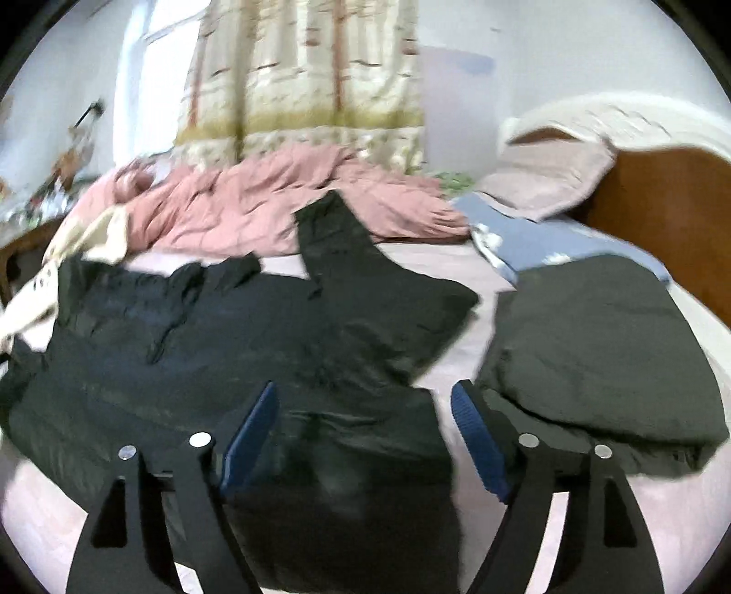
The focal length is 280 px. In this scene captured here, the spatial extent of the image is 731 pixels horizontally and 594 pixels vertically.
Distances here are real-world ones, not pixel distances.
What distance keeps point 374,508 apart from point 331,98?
52.73 inches

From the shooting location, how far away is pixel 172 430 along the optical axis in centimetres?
17.2

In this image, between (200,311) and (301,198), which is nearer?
(200,311)

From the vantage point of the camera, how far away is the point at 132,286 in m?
0.356

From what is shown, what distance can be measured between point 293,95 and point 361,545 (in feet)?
4.387

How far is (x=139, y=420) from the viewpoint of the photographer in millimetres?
173

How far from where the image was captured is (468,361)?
0.286 meters

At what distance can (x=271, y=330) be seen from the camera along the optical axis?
0.959ft

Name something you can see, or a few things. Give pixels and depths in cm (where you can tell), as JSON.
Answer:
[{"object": "crumpled pink quilt", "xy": [256, 205]}, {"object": "large black padded jacket", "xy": [238, 347], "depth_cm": 26.5}, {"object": "folded dark garment", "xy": [599, 352], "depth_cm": 18.0}, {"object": "wooden headboard", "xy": [662, 210]}]

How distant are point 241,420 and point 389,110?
130.1cm

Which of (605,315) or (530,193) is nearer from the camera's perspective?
(605,315)

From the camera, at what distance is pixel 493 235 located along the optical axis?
21.50 inches

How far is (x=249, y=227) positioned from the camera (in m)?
0.562

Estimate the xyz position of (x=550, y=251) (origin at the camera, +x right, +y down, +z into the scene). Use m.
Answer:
(0.332, -0.102, 0.412)

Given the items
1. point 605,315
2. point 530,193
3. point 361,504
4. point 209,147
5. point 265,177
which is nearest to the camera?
point 361,504

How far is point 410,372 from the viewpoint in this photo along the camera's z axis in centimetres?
23.5

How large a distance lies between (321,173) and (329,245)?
1.164 feet

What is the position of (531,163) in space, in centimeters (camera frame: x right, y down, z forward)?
(54.8, -47.6, 71.2)
